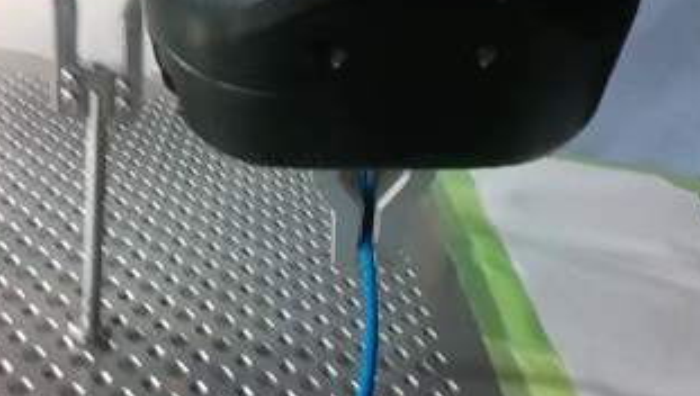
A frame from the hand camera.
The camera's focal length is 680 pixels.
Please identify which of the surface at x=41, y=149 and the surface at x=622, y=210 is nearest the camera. Looks like the surface at x=41, y=149.
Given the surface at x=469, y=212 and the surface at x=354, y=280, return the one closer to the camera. The surface at x=354, y=280 is closest.
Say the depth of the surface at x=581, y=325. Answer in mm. Close to 417 mm.
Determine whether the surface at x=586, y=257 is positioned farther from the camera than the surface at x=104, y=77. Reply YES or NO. YES
